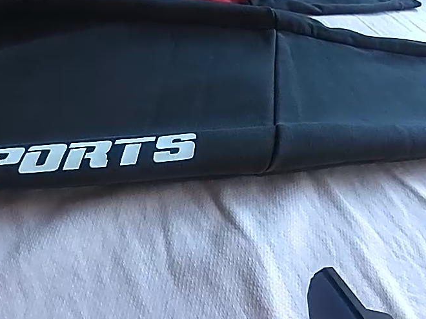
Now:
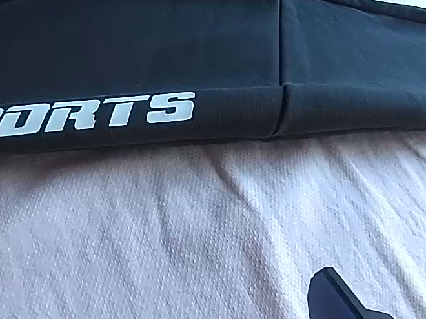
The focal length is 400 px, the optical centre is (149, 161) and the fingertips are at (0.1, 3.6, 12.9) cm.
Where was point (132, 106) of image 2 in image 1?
[140, 147]
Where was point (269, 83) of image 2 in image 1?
[264, 123]
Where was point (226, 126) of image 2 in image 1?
[224, 164]
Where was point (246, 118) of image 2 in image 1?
[242, 157]
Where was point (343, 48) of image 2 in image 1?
[334, 86]
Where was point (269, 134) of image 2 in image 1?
[263, 170]
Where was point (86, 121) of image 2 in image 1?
[100, 160]
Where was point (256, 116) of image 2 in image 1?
[251, 155]
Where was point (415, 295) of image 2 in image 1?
[398, 312]
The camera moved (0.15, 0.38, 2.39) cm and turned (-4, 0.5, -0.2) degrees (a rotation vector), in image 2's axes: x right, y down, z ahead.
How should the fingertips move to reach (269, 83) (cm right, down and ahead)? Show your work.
Match in image 1: (264, 123)
Lens distortion: too large to triangulate
Depth ≈ 22.5 cm
Right of the camera ≈ 7.1 cm
Down from the camera ≈ -4.6 cm
From the fingertips = (right, down, depth) − fingertips = (7.1, -4.6, 22.5) − (0.1, 3.6, 12.9) = (7.0, -8.2, 9.6) cm
Between the fingers? no
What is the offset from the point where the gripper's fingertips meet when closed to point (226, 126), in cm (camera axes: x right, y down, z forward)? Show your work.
Match in image 1: (224, 164)
Lens distortion: too large to triangulate
Depth ≈ 18.6 cm
Right of the camera = (x − centre x) × depth ÷ focal length = (226 − 149) × 18.6 ÷ 400 = 3.6 cm
Down from the camera = (y − centre y) × depth ÷ focal length = (126 − 161) × 18.6 ÷ 400 = -1.6 cm
From the fingertips = (right, down, depth) − fingertips = (3.6, -1.6, 18.6) − (0.1, 3.6, 12.9) = (3.5, -5.2, 5.7) cm
Between the fingers? no
